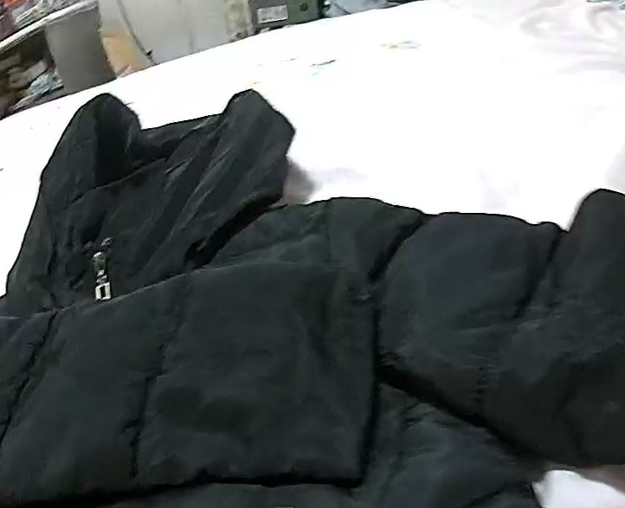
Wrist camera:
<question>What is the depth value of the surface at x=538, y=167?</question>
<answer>Roughly 40.5 cm from the viewpoint.</answer>
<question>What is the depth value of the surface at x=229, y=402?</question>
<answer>Roughly 23.4 cm from the viewpoint.</answer>
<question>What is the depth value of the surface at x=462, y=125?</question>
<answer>Roughly 49.4 cm from the viewpoint.</answer>
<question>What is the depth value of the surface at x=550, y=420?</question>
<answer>Roughly 19.1 cm from the viewpoint.</answer>
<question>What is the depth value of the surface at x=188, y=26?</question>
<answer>Roughly 190.0 cm from the viewpoint.</answer>
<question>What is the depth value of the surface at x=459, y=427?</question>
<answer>Roughly 20.9 cm from the viewpoint.</answer>
